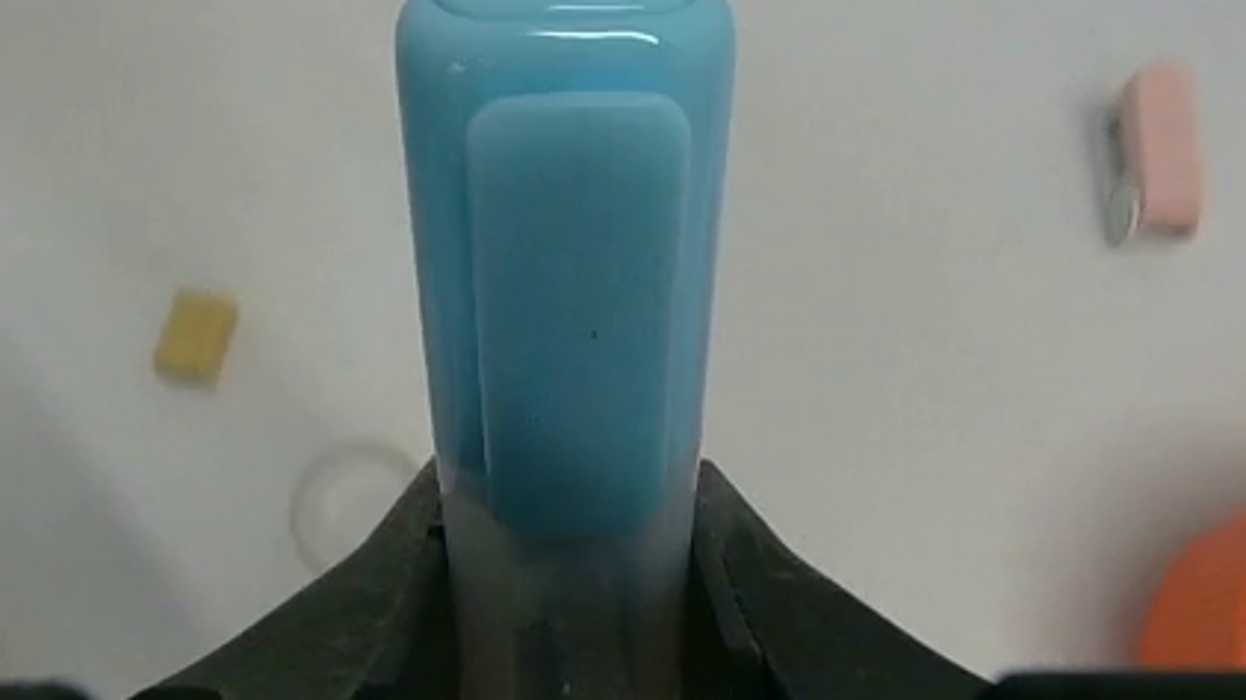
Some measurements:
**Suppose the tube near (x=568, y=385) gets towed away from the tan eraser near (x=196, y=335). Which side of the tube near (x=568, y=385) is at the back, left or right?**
left

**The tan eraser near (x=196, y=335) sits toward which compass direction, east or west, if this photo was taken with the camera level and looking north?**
west

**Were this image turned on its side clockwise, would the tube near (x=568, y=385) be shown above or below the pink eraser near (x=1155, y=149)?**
above

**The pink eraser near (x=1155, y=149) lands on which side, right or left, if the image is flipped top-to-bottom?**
right

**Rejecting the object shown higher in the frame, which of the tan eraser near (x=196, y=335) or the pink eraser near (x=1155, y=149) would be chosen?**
the tan eraser

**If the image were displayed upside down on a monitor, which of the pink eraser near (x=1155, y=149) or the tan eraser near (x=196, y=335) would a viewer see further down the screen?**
the pink eraser

